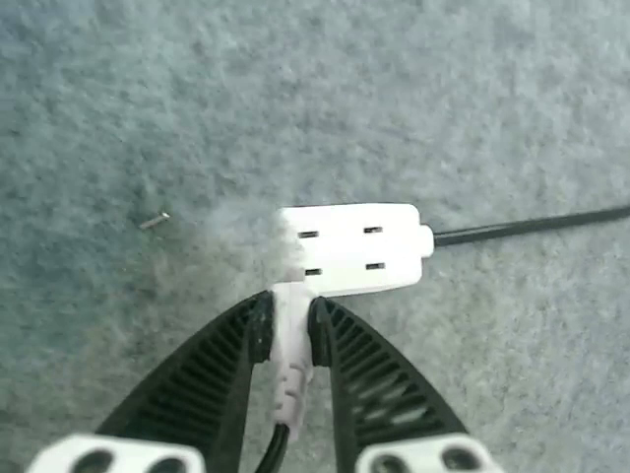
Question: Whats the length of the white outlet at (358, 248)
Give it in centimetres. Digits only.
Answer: 4.9

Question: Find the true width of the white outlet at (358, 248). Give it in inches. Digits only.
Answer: 1.2

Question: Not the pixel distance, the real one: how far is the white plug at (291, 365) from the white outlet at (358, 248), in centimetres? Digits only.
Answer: 4.5

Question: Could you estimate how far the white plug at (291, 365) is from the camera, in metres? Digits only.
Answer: 0.123

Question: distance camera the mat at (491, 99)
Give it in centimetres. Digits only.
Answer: 17.3

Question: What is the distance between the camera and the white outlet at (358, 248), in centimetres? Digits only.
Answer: 14.7

